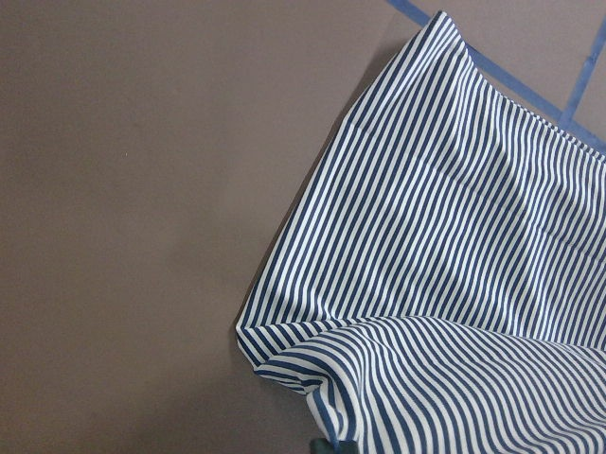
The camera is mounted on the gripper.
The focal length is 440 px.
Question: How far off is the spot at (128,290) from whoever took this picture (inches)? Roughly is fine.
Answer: 11 inches.

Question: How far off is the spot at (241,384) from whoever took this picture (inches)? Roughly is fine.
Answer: 11 inches.

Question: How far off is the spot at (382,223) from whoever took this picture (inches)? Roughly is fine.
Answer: 12 inches.

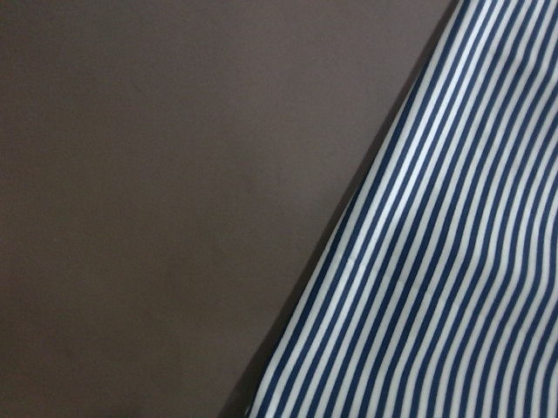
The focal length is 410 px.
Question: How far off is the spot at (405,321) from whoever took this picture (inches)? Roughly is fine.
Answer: 7 inches.

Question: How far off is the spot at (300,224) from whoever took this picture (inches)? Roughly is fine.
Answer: 7 inches.

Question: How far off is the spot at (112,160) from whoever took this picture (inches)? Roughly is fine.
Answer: 7 inches.

